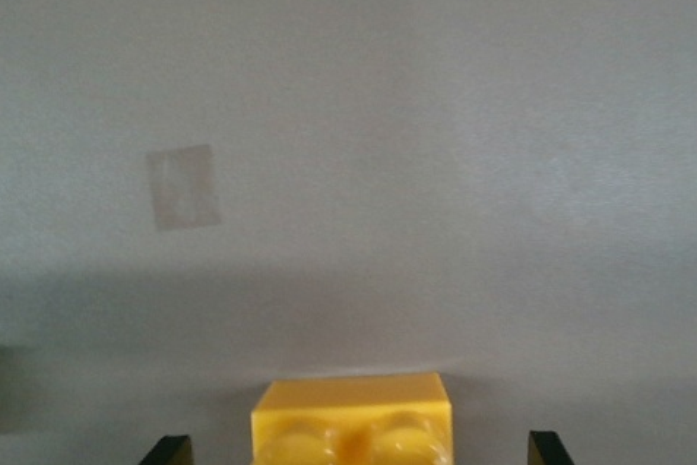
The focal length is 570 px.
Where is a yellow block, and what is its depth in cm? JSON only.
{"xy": [341, 439], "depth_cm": 17.5}
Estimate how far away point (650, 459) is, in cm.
21.8
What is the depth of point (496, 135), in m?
0.215
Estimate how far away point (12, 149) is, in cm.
20.2
